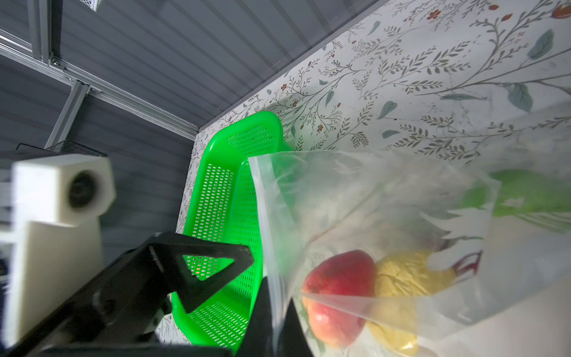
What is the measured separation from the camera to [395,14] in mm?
340

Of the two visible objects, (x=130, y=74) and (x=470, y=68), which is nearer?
(x=470, y=68)

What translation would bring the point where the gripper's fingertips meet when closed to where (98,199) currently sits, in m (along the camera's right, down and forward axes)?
(-0.105, -0.036, 0.027)

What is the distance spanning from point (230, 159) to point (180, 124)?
459 millimetres

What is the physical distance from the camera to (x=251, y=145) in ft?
1.52

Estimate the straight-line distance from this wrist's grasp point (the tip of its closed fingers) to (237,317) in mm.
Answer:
340

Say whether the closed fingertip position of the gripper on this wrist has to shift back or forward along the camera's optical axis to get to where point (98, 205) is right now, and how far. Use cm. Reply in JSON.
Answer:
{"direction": "forward", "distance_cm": 2.6}

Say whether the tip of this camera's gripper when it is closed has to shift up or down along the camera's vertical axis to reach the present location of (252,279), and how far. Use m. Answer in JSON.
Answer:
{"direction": "down", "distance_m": 0.145}

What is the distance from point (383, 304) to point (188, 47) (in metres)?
0.63

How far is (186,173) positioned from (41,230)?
79.4 centimetres

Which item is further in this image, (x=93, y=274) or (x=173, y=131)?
(x=173, y=131)

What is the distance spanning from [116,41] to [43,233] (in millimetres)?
630

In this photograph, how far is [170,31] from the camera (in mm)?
492

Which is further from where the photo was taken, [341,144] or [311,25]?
[311,25]

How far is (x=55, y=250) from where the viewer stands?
10.3cm

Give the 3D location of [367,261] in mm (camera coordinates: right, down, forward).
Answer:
(78, 70, 169)

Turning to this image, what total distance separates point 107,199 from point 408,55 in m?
0.40

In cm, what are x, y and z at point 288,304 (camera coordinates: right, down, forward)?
(0.5, 4.5, 7.4)

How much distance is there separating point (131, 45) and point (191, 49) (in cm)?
16.4

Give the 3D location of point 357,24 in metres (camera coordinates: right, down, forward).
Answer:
(0.161, -0.273, 0.393)

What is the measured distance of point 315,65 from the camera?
1.467ft

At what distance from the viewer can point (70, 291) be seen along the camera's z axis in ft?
0.38

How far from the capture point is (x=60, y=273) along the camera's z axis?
4.21 inches

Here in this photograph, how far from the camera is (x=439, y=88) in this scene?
26.4 centimetres

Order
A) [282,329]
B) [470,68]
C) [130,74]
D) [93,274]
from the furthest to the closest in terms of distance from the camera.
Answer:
[130,74] > [470,68] > [93,274] > [282,329]

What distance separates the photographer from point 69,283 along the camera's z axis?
0.369 ft

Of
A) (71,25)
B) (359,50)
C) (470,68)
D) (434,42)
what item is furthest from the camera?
(71,25)
